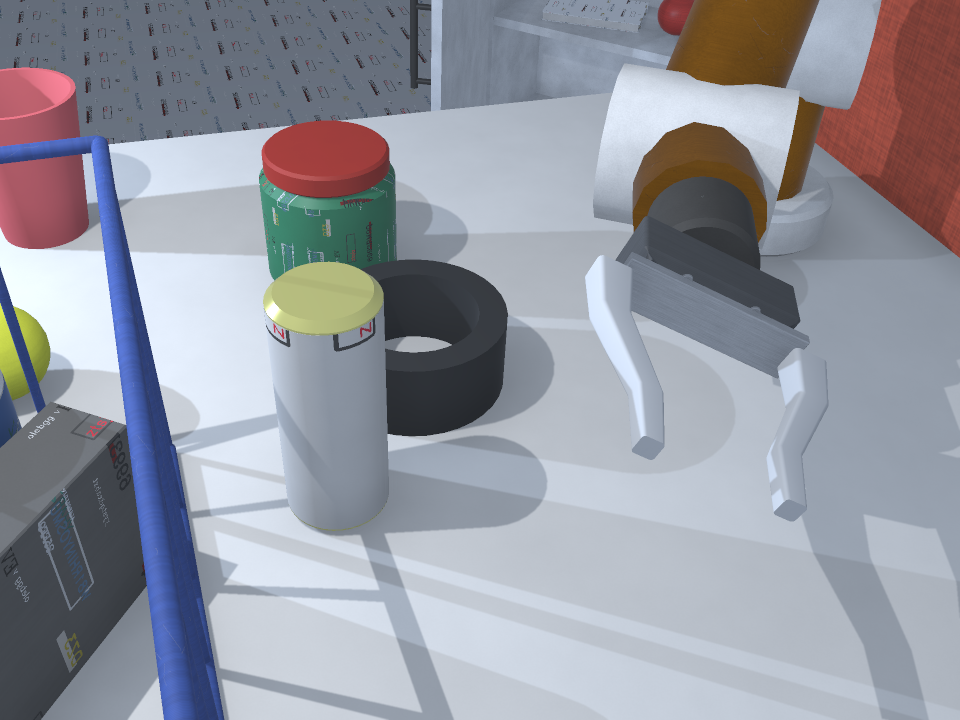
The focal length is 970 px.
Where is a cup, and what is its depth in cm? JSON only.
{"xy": [41, 185], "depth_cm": 64.9}
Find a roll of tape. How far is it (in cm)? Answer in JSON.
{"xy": [452, 371], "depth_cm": 52.7}
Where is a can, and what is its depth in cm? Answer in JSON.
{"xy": [330, 392], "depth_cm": 43.1}
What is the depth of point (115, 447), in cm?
41.0
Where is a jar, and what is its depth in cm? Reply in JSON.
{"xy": [328, 196], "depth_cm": 59.4}
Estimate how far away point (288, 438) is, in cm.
45.9
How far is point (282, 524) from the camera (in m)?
0.50
